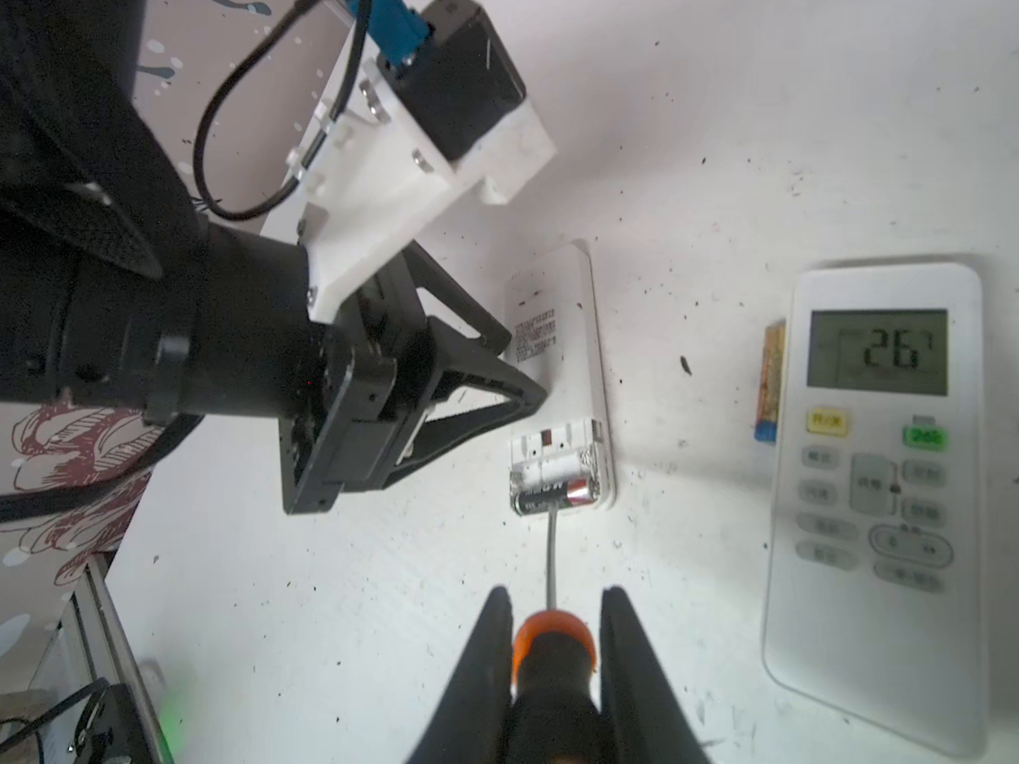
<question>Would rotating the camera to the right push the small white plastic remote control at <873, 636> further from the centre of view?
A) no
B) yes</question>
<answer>A) no</answer>
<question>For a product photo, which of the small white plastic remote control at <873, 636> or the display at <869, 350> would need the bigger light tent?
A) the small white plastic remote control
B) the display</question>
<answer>A) the small white plastic remote control</answer>
